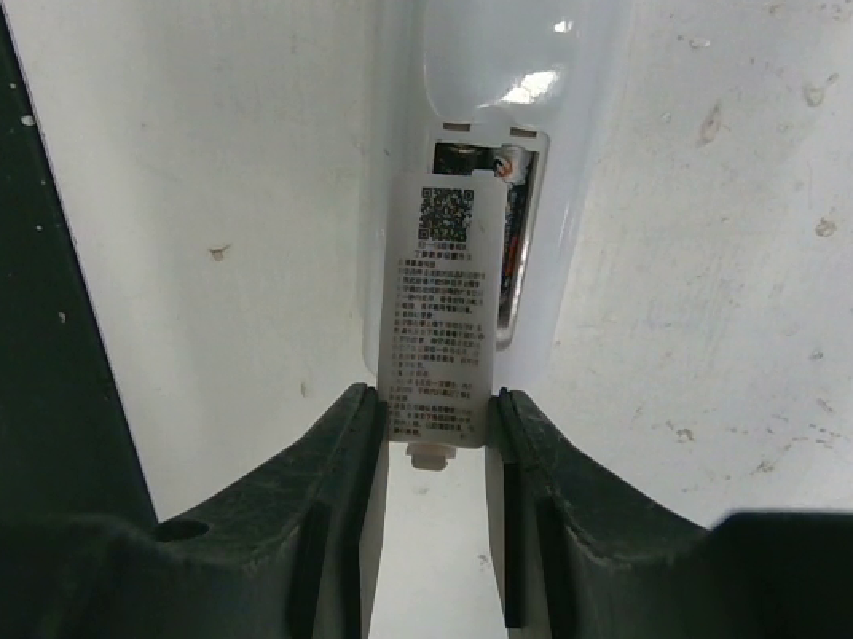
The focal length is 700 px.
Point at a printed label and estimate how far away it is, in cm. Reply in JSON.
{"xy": [447, 209], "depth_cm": 13.5}
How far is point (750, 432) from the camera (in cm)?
22.0
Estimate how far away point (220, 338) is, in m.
0.197
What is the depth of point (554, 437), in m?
0.112
